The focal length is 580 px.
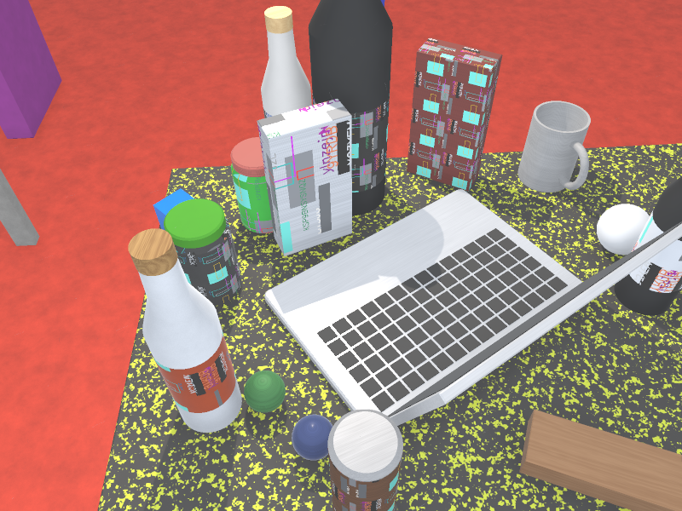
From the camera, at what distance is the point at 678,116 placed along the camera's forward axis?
7.711 ft

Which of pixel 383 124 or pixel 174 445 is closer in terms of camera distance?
pixel 174 445

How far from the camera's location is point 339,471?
1.303ft

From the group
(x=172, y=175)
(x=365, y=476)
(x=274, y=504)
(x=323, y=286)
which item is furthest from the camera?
(x=172, y=175)

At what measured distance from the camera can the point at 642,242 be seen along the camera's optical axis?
59.5 centimetres

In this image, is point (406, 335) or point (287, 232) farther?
point (287, 232)

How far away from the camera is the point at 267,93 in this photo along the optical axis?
686mm

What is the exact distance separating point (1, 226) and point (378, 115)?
1.805m

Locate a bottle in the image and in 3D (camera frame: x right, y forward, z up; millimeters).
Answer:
[185,336], at (-120, 448, -63)

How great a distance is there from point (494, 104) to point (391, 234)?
6.277 feet

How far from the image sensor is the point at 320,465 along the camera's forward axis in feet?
1.744

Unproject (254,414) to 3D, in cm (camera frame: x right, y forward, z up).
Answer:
(-8.4, 56.7, -15.5)

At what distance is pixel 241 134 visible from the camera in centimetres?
232.0

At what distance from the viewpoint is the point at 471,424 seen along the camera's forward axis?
0.556m

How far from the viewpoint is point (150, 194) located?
6.860 ft

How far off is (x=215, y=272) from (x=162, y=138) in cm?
186.2

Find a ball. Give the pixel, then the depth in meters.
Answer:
(311, 437), 0.510 meters

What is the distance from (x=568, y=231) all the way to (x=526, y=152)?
11.8cm

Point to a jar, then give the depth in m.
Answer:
(205, 249), 0.586 m

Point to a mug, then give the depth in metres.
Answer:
[555, 147], 0.720 metres

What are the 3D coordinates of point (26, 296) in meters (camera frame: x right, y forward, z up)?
(-0.966, 1.786, -0.127)
